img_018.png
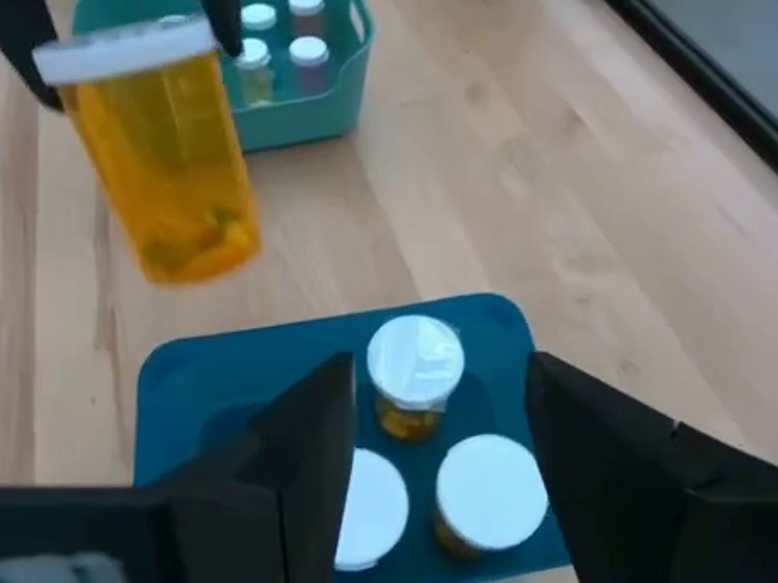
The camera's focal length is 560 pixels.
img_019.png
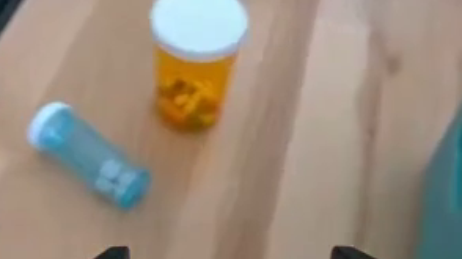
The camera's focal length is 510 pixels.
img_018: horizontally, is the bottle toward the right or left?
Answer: left
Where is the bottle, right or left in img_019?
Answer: left
